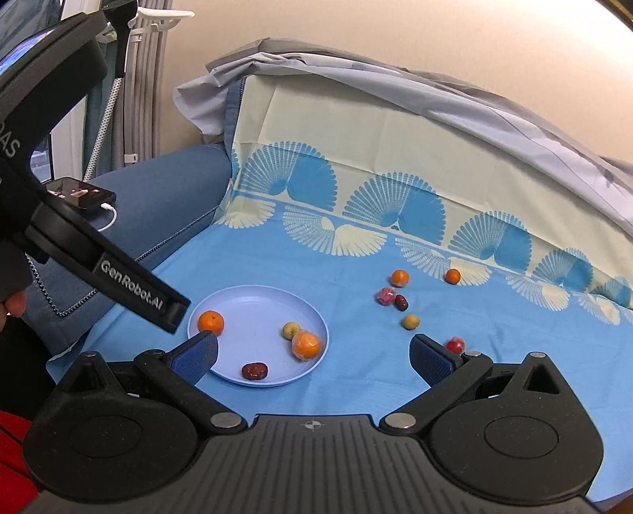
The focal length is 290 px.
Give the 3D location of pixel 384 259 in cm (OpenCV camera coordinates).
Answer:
(16.2, -1.4, 67.2)

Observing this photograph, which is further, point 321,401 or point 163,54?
point 163,54

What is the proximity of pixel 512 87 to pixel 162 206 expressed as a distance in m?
1.018

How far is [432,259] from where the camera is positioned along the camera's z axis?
702 mm

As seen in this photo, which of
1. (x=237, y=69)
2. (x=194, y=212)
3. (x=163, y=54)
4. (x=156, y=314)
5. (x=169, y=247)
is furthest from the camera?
(x=163, y=54)

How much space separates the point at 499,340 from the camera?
0.469 m

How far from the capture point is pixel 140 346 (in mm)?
347

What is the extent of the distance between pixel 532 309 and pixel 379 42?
857 millimetres

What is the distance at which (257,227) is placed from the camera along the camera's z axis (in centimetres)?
72.4

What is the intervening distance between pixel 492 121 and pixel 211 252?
30.00 inches

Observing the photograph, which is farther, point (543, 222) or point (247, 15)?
point (247, 15)

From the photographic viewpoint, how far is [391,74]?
0.643 m

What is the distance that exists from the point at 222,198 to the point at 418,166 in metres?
0.515

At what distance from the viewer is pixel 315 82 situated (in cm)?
67.3

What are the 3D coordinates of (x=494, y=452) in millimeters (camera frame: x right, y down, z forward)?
(35, 37, 41)

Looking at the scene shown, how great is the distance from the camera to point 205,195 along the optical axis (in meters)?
0.650

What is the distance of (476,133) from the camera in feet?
2.045

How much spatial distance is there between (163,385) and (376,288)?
531 mm

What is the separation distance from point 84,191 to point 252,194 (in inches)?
18.21

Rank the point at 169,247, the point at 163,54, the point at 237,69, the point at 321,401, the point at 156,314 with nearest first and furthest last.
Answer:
1. the point at 156,314
2. the point at 321,401
3. the point at 169,247
4. the point at 237,69
5. the point at 163,54

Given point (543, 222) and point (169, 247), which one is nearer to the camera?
point (169, 247)

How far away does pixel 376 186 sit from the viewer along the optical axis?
732 mm

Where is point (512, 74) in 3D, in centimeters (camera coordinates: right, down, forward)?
(61.9, -59.6, 62.2)
